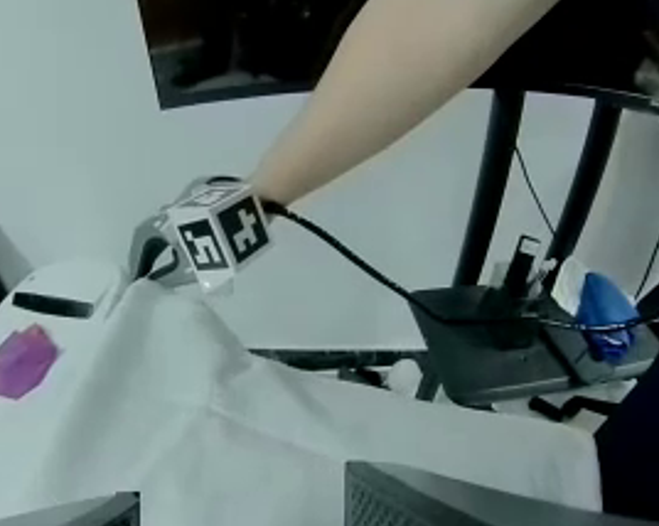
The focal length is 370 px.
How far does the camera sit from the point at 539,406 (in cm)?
119.1

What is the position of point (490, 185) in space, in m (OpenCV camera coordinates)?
(0.272, -0.130, 0.624)

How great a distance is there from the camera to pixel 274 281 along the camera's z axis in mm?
1046

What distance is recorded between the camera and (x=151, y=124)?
777mm

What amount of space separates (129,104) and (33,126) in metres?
0.287

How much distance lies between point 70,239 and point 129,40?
0.604 m

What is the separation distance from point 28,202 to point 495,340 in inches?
47.23

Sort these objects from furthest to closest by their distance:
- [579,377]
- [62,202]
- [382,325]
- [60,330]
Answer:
[382,325], [62,202], [60,330], [579,377]

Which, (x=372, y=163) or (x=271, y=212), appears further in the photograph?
(x=372, y=163)

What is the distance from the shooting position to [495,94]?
549 mm

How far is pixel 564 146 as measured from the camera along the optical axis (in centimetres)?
80.1

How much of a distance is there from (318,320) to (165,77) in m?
0.888

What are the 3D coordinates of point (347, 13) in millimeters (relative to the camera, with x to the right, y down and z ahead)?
(27, -242, 335)

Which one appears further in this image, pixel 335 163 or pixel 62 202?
pixel 62 202

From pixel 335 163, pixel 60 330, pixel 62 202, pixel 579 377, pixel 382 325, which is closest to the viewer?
pixel 335 163

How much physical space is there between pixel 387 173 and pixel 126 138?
628 mm

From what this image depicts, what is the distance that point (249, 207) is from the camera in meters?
0.347

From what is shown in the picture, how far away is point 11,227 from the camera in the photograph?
0.882 m

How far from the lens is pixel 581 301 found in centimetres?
66.0

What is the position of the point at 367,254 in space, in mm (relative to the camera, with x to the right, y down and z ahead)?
(102, -23, 1009)

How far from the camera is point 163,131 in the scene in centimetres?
78.9

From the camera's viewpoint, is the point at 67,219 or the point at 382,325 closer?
the point at 67,219

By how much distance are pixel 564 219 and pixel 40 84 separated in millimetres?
1183
